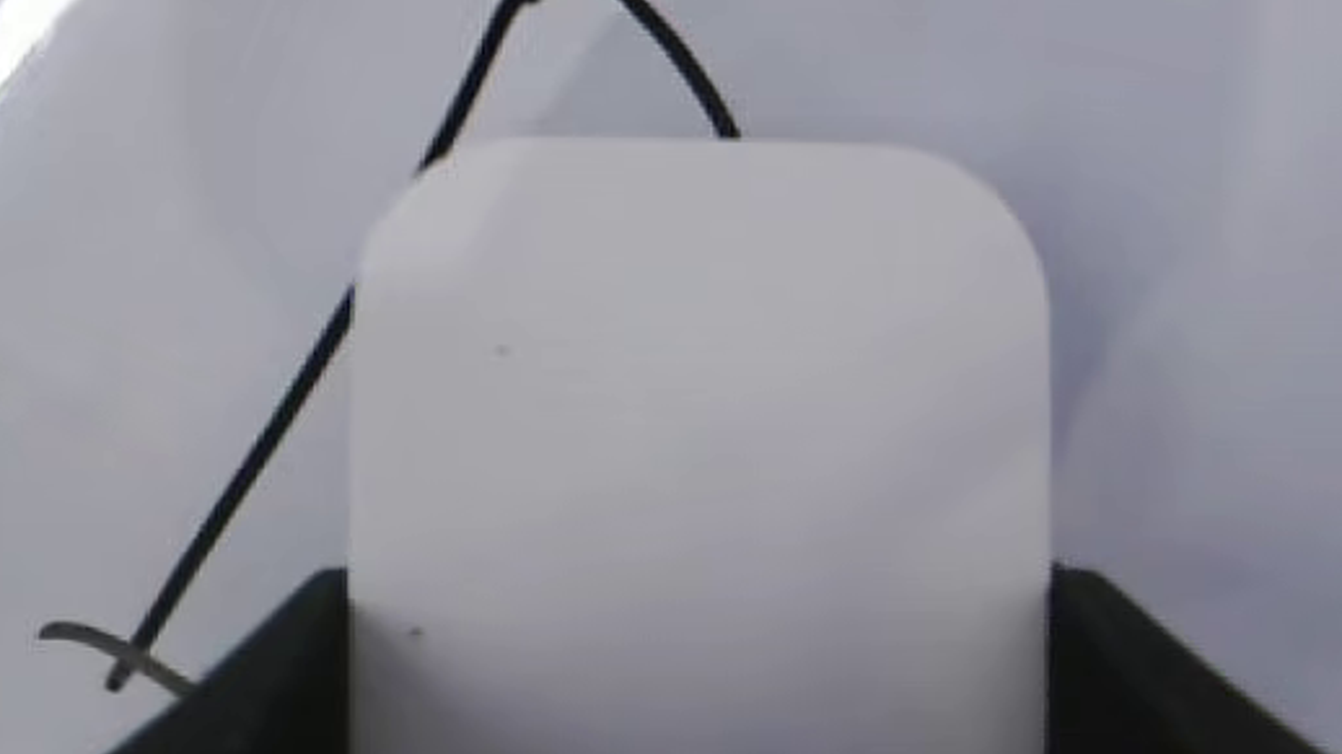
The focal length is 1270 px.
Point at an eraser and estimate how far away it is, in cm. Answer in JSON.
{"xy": [695, 457], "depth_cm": 10.9}
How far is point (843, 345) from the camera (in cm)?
11.1
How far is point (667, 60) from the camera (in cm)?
13.2
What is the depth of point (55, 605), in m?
0.14
